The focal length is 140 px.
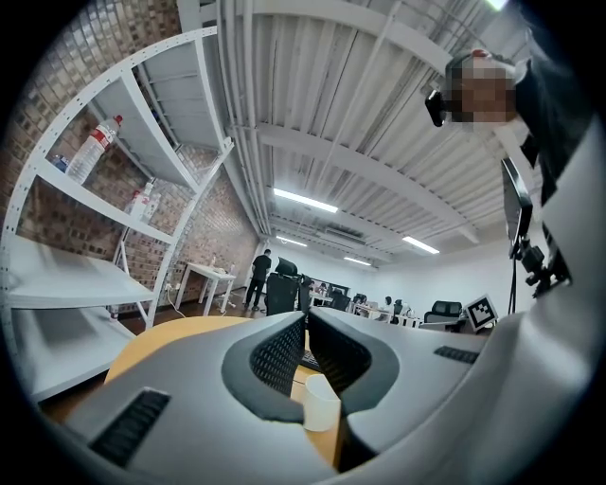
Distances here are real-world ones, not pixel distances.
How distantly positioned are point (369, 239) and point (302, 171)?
2951 millimetres

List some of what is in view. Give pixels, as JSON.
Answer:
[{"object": "cup", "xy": [322, 403]}]

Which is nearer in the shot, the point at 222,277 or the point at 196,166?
the point at 196,166

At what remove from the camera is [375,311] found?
3.603m

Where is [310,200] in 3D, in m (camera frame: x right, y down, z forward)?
(0.086, -0.686, 2.330)

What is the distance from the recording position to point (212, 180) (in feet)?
5.791

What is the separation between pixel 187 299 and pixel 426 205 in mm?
4246

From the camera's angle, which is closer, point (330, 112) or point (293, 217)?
point (330, 112)

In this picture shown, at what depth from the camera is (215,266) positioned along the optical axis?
2.604 m

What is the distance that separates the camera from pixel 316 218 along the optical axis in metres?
4.046

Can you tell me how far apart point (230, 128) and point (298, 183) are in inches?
64.38

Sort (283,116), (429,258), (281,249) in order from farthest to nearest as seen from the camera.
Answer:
(281,249) → (429,258) → (283,116)

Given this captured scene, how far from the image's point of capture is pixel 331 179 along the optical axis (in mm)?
2487

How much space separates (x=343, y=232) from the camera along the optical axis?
14.120 ft

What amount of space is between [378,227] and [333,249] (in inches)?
63.79

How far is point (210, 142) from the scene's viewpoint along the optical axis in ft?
2.881

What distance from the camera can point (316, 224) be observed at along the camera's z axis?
14.394 feet

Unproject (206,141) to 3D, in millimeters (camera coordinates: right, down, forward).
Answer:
(-786, -801, 874)
